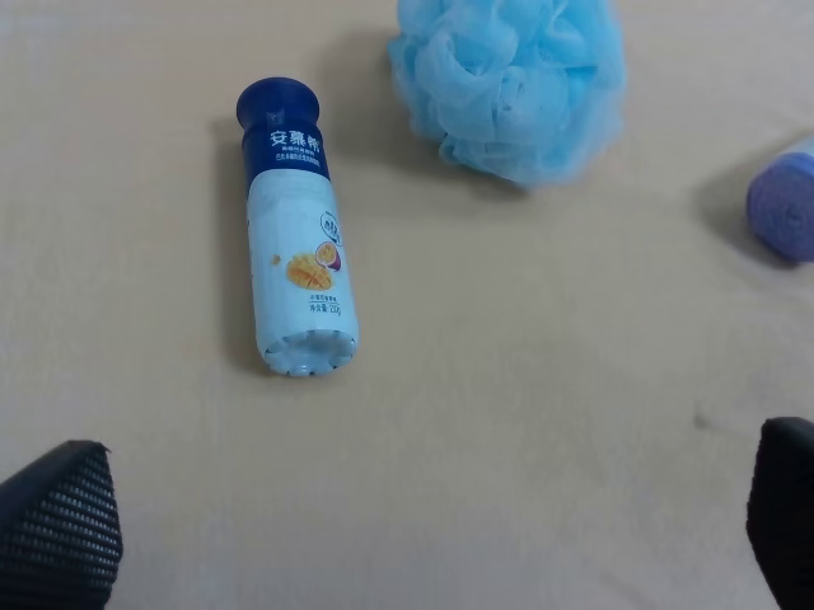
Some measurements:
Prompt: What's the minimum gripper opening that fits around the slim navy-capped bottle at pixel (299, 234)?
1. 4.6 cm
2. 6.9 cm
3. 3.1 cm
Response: 1. 4.6 cm

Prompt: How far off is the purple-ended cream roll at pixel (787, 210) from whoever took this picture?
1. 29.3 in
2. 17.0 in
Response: 2. 17.0 in

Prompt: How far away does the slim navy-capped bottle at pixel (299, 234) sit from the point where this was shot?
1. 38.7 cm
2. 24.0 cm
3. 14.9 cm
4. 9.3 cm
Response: 1. 38.7 cm

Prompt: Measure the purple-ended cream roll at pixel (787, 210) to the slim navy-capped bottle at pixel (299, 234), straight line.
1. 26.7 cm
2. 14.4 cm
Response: 1. 26.7 cm

